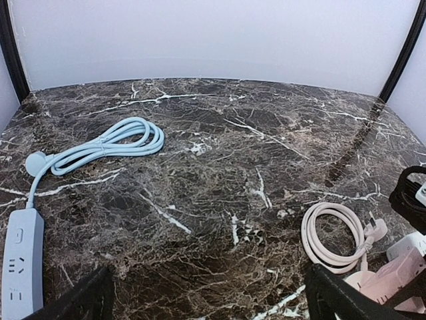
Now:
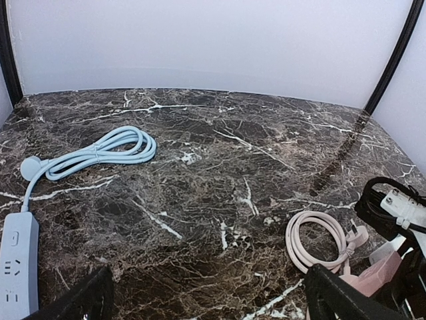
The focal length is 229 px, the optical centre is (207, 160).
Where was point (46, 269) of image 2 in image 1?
[51, 266]
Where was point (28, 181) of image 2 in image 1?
[34, 177]
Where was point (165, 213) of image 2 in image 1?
[173, 206]
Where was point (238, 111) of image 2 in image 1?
[249, 99]
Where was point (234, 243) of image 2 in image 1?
[246, 238]
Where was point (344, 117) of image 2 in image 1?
[359, 104]
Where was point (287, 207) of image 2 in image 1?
[301, 199]
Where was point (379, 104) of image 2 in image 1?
[394, 91]
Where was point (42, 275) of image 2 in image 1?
[47, 272]
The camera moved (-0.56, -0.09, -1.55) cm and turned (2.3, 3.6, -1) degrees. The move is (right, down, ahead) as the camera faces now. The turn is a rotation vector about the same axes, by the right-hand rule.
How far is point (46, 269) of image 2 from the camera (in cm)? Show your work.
Match in image 1: (51, 266)
Lens distortion: too large to triangulate
Estimated depth: about 19.9 cm
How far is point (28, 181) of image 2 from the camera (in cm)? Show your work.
Match in image 1: (34, 177)
Lens distortion: too large to triangulate
Estimated depth: about 27.6 cm
